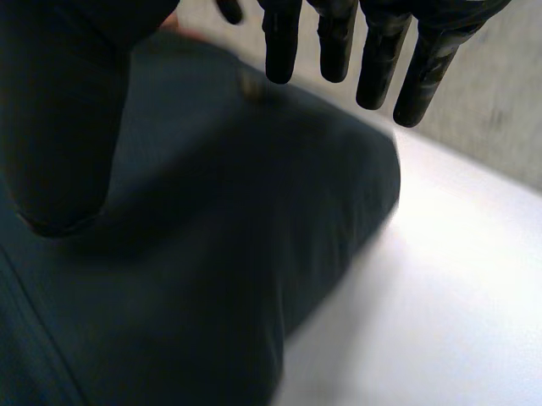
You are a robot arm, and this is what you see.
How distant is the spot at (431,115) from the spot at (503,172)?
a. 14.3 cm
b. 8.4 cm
a
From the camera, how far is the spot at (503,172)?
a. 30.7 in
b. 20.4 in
b
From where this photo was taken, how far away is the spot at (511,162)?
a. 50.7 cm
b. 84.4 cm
a
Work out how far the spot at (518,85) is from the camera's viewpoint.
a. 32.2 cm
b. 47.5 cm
b
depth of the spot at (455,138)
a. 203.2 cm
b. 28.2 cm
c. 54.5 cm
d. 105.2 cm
c
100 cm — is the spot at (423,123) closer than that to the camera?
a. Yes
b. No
a
